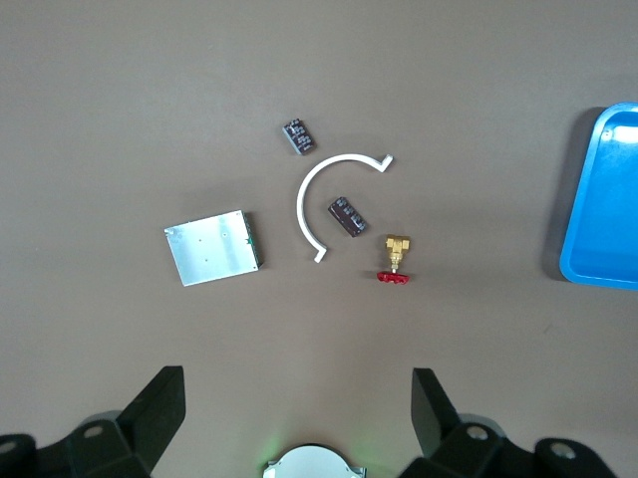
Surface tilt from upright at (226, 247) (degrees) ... 89
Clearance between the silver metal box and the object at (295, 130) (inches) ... 4.9
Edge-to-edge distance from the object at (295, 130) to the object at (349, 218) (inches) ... 3.3
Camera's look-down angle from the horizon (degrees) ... 77
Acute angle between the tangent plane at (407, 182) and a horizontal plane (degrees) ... 0
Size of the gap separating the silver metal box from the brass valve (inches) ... 7.8
